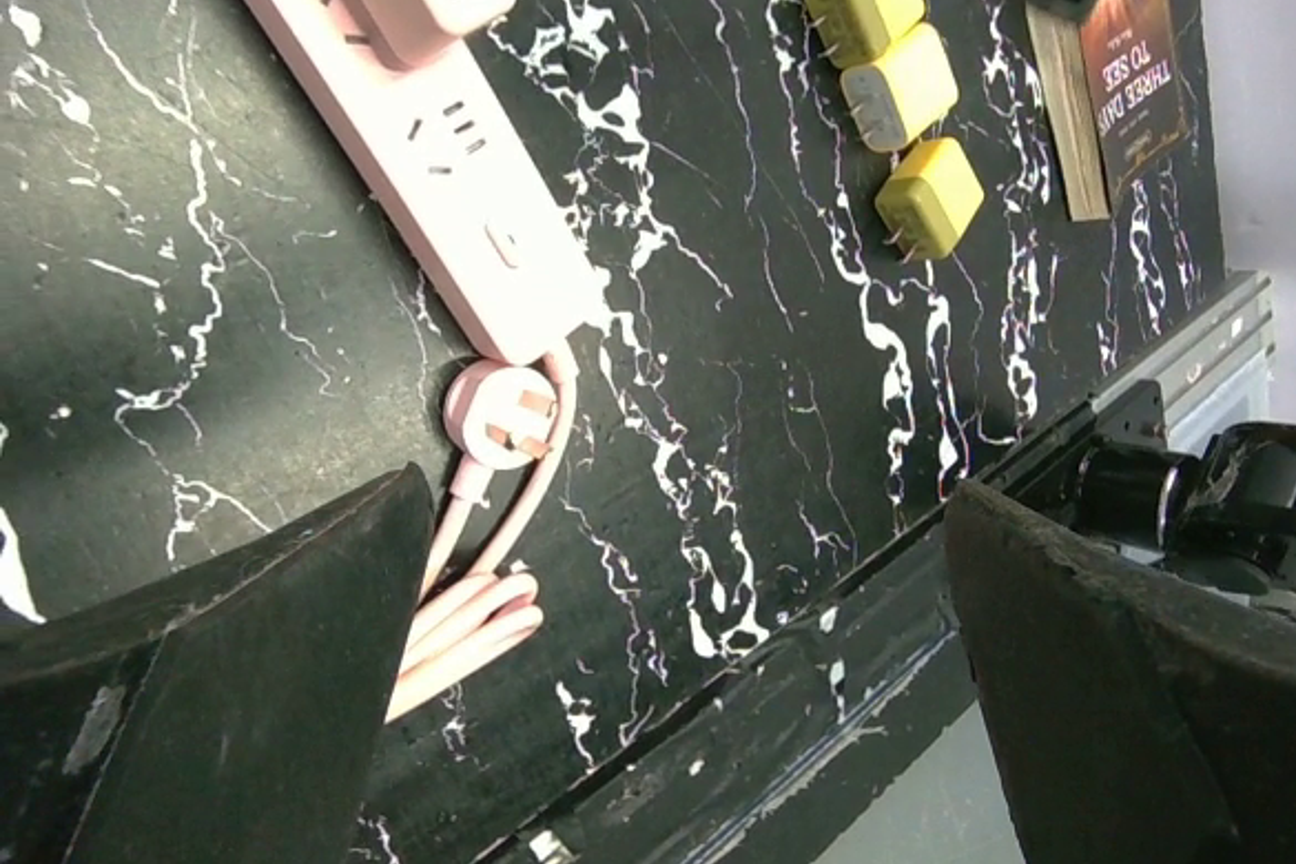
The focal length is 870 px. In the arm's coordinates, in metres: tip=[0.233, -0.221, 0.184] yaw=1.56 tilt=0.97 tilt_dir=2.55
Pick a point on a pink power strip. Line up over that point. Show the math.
Pink power strip: pixel (426, 134)
Spot straight below the gripper: (363, 393)
Gap right in the image: about 0.012 m
Gap up in the image: about 0.080 m
Image right, in the arm's axes = (cos(yaw), sin(yaw)) = (cos(1.56), sin(1.56)) = (0.011, 1.000)
Image up, in the arm's axes = (-sin(yaw), cos(yaw)) = (-1.000, 0.011)
Move = gap right * image right + gap up * image up = 0.012 * (0.011, 1.000) + 0.080 * (-1.000, 0.011) = (-0.080, 0.013) m
New position = tip + move = (0.233, -0.221) + (-0.080, 0.013) = (0.153, -0.208) m
Distance to move = sqrt((-0.080)^2 + 0.013^2) = 0.081 m
Lined up before moving (within 0.02 m)? 0.081 >= 0.02, so no
